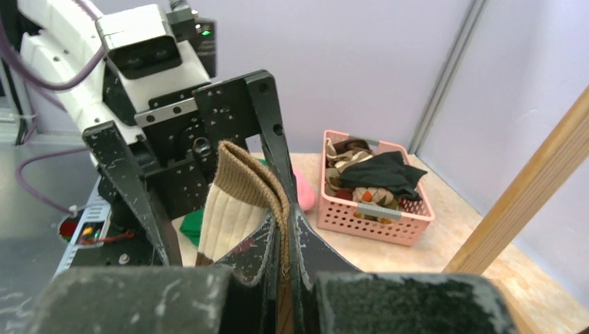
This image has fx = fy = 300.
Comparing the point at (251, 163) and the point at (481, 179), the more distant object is the point at (481, 179).
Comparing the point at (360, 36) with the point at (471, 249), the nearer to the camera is the point at (471, 249).
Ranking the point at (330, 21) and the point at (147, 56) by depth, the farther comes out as the point at (330, 21).
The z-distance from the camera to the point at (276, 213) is 12.3 cm.
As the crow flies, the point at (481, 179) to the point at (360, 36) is 47.1 cm.
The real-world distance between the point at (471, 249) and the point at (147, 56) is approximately 41.0 cm.
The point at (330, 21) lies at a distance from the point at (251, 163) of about 67.1 cm.
